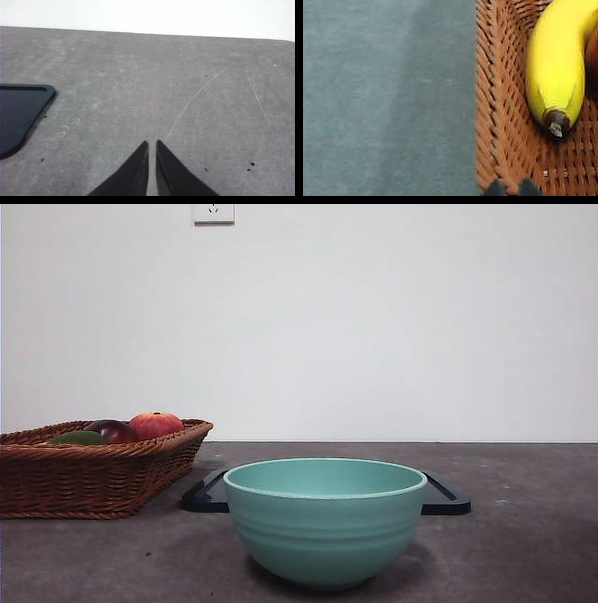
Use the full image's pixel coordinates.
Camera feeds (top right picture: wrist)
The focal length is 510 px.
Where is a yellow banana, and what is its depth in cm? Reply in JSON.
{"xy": [562, 48], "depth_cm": 31.8}
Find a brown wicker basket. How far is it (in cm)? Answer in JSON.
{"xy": [514, 139], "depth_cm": 24.6}
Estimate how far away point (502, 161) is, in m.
0.211
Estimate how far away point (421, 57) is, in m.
0.399
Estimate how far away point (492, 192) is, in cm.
11.4
